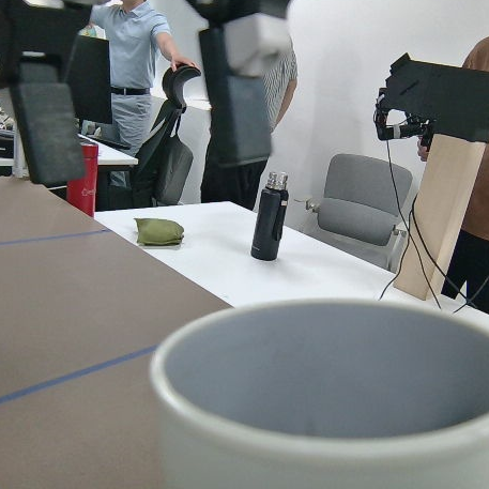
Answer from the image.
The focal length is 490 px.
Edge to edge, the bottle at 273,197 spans 65 millimetres.
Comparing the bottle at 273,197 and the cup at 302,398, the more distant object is the bottle.
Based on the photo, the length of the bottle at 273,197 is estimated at 226 millimetres.
